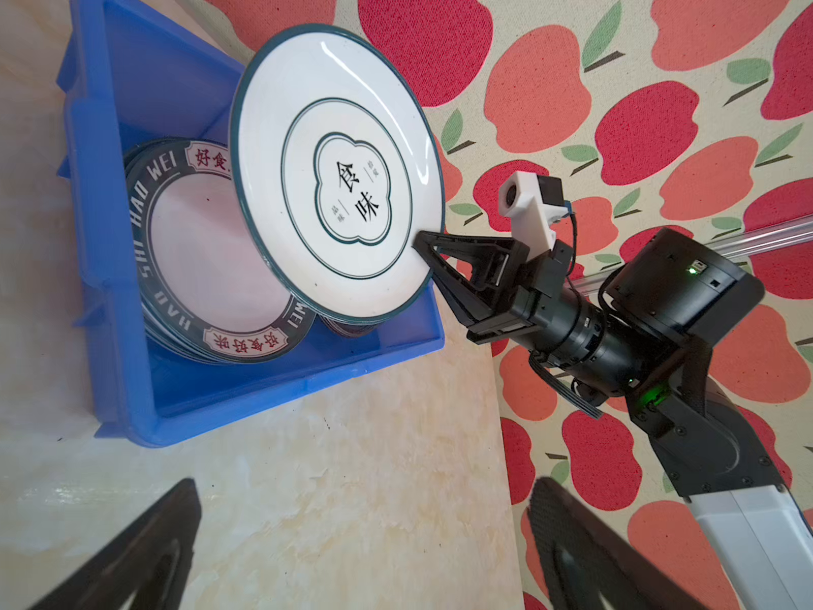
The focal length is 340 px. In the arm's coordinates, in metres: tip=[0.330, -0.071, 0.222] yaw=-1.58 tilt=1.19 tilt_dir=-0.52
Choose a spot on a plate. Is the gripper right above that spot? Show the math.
Plate: pixel (338, 170)
Where the gripper would land: (100, 493)
Error right in the picture ≈ 0.037 m
Error up in the picture ≈ 0.180 m
Picture right, in the arm's axes = (cos(yaw), sin(yaw)) = (cos(-1.58), sin(-1.58)) = (-0.009, -1.000)
Picture up, in the arm's axes = (-sin(yaw), cos(yaw)) = (1.000, -0.009)
Move = error right × picture right + error up × picture up = 0.037 × (-0.009, -1.000) + 0.180 × (1.000, -0.009) = (0.180, -0.039) m
Goal = tip + move = (0.330, -0.071) + (0.180, -0.039) = (0.510, -0.110) m
Distance to move = √(0.180² + (-0.039)²) = 0.184 m
Lined up (within 0.02 m)? 0.184 ≥ 0.02, so no
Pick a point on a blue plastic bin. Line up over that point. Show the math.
Blue plastic bin: pixel (148, 83)
Where the gripper would land: (100, 493)
Error right in the picture ≈ -0.062 m, ignoring height (the point only appears right of the landing spot because of the viewpoint)
Error up in the picture ≈ 0.243 m
Picture right, in the arm's axes = (cos(yaw), sin(yaw)) = (cos(-1.58), sin(-1.58)) = (-0.009, -1.000)
Picture up, in the arm's axes = (-sin(yaw), cos(yaw)) = (1.000, -0.009)
Move = error right × picture right + error up × picture up = -0.062 × (-0.009, -1.000) + 0.243 × (1.000, -0.009) = (0.244, 0.060) m
Goal = tip + move = (0.330, -0.071) + (0.244, 0.060) = (0.574, -0.011) m
Distance to move = √(0.244² + 0.060²) = 0.251 m
Already lined up (within 0.02 m)? 0.251 ≥ 0.02, so no
